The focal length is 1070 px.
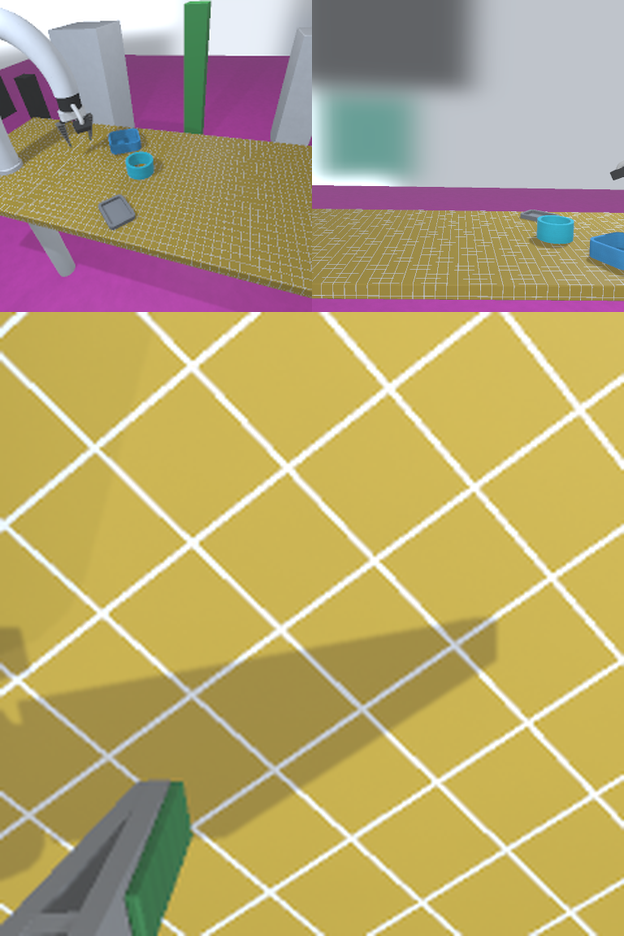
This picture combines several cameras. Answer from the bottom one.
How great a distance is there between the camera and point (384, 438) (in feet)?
0.546

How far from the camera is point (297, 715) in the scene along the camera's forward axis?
19.4cm

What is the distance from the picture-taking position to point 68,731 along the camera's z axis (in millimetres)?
201

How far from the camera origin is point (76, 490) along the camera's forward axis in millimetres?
177

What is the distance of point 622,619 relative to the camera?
17.7 cm

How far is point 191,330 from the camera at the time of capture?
0.162 m
